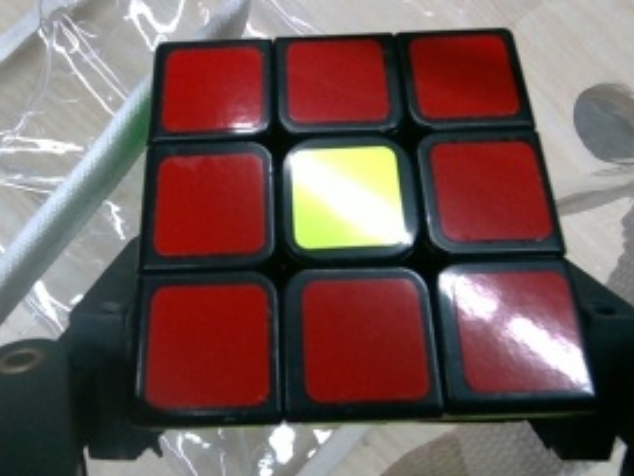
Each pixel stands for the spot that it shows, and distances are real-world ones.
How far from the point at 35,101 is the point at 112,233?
0.253ft

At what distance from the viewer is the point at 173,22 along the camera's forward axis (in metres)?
0.255

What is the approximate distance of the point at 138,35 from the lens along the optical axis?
25.0 cm

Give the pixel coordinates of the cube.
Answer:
(351,219)

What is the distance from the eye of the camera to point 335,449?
233mm

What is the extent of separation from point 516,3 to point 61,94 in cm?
25.2

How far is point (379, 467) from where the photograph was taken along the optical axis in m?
0.234

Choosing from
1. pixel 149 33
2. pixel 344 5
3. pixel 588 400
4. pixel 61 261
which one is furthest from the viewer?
pixel 344 5

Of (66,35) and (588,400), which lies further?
(66,35)

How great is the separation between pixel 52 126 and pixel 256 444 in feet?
0.587

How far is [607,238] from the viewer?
271mm

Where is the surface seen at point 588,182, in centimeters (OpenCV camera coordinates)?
(14.4, -3.0, 27.6)

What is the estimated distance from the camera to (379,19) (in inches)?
10.77

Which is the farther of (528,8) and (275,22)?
(528,8)

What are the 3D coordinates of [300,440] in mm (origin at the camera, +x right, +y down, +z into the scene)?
(-8, 91, 231)

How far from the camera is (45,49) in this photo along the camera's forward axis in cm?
24.2

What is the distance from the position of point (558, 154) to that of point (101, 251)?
0.786 ft

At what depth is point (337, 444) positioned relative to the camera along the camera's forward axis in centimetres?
23.3

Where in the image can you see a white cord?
[29,261]
